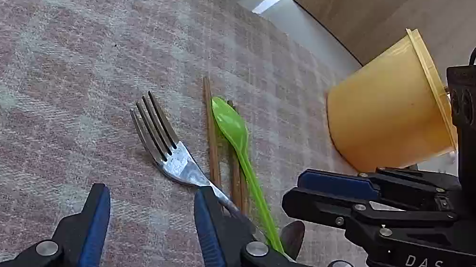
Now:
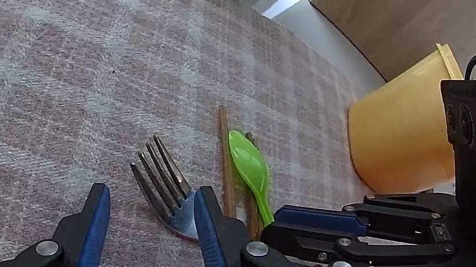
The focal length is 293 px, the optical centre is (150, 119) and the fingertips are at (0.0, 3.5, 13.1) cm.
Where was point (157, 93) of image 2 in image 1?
[150, 64]
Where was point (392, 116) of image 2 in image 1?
[370, 96]
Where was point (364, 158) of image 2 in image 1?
[343, 135]
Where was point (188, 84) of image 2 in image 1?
[177, 59]
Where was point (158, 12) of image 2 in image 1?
[152, 1]
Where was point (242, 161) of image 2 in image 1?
[224, 123]
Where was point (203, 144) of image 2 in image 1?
[190, 107]
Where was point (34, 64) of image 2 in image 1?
[51, 37]
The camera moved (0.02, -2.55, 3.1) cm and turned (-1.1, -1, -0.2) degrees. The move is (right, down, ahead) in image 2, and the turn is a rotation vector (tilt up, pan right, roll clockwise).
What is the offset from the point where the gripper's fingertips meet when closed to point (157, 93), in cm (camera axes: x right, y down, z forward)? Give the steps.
Same point in image 1: (150, 64)
Lens distortion: small
Corrected for the turn = (150, 64) rotated by (1.1, 1, 0.2) degrees = (155, 58)
Parallax in y = 58 − 93 = -35 px
Pixels from centre = 58 − 119 = -61 px
Depth = (focal length × move down − pixels from centre × move ahead) ÷ parallax = (293 × (-2.55) − (-61) × 3.1) ÷ (-35) = (-747.15 − (-189.1)) ÷ (-35) = -558.05 ÷ (-35) = 15.9 cm
Right of the camera = (x − centre x) × depth ÷ focal length = (157 − 150) × 15.9 ÷ 293 = 0.4 cm
Down from the camera = (y − centre y) × depth ÷ focal length = (93 − 119) × 15.9 ÷ 293 = -1.4 cm
Offset = (right, down, depth) − fingertips = (0.4, -1.4, 15.9) − (0.0, 3.5, 13.1) = (0.4, -4.9, 2.8) cm
Would the fingertips close on that exact spot? no
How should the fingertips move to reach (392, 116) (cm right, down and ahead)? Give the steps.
Same point in image 1: (370, 96)
Lens distortion: too large to triangulate
Depth ≈ 20.5 cm
Right of the camera ≈ 22.6 cm
Down from the camera ≈ -0.2 cm
Offset = (right, down, depth) − fingertips = (22.6, -0.2, 20.5) − (0.0, 3.5, 13.1) = (22.6, -3.7, 7.4) cm
Would the fingertips close on that exact spot? no
